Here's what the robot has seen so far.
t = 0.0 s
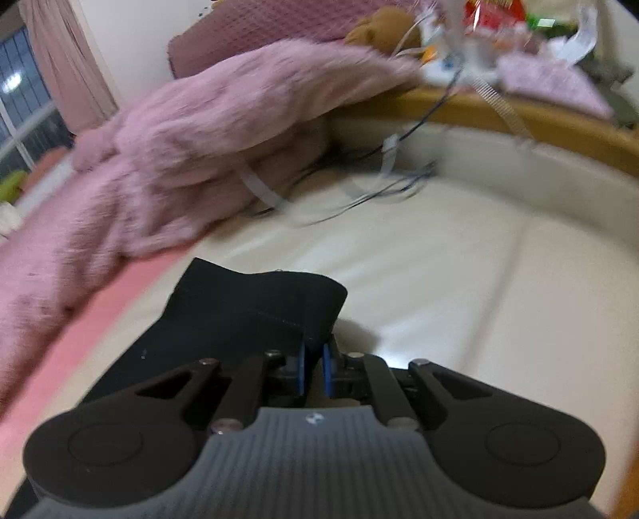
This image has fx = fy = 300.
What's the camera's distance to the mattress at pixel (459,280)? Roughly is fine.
roughly 19 centimetres
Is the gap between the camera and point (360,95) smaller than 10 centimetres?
no
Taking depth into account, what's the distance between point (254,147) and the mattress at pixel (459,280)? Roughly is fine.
roughly 24 centimetres
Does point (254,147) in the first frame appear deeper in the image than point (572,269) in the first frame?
yes
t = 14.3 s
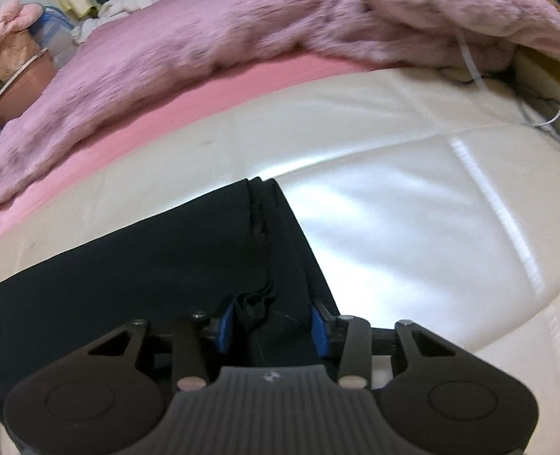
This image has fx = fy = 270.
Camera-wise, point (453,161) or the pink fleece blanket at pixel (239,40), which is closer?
point (453,161)
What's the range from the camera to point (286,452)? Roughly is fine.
roughly 3 centimetres
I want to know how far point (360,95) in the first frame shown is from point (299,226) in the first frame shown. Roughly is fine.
roughly 16 centimetres
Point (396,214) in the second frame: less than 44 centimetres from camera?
yes
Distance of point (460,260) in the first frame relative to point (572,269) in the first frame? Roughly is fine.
roughly 10 centimetres
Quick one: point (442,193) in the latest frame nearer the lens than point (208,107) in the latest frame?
yes
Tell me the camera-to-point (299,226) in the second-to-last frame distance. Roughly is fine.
roughly 28 centimetres
